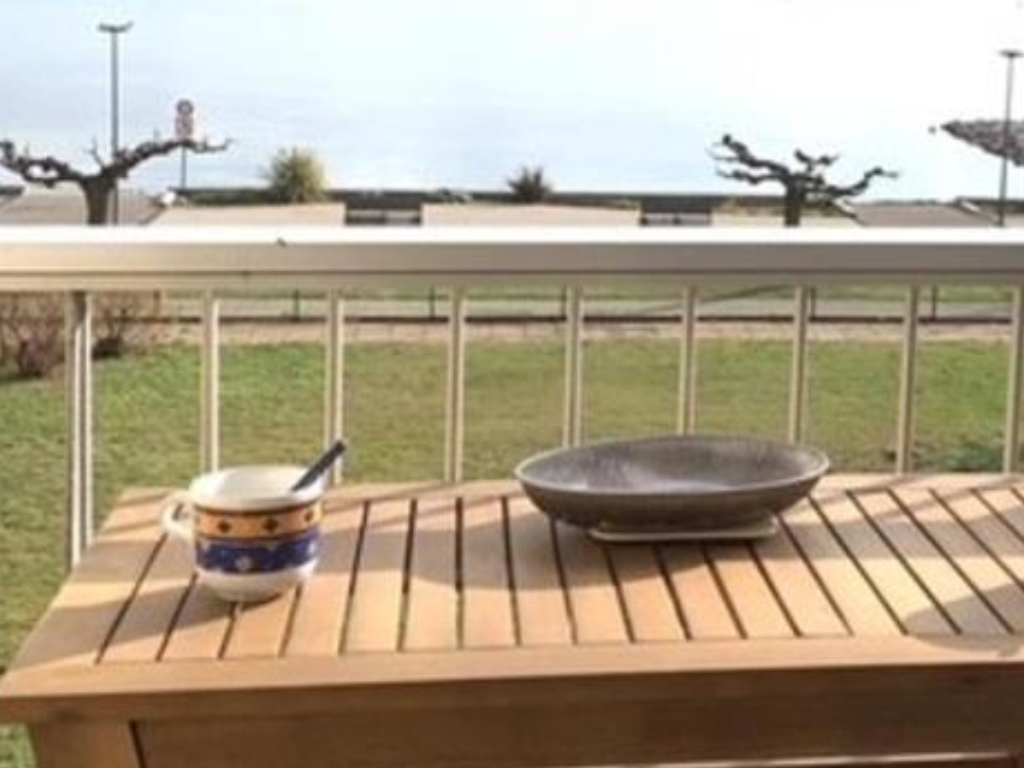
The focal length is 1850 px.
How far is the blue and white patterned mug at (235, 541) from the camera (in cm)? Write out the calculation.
Opposite edges: (163, 525), (322, 525)
True size: about 13.5 cm
Size in pixels = 322 - 163 = 159 px
Distance = focal length * true size / size in pixels = 1850 * 13.5 / 159 = 157.1 cm
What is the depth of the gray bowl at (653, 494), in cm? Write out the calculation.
Opposite edges: (516, 479), (828, 471)
True size: about 30.6 cm
Size in pixels = sqrt((828 - 516)^2 + (479 - 471)^2) = 312 px
Distance = focal length * true size / size in pixels = 1850 * 30.6 / 312 = 181.4 cm
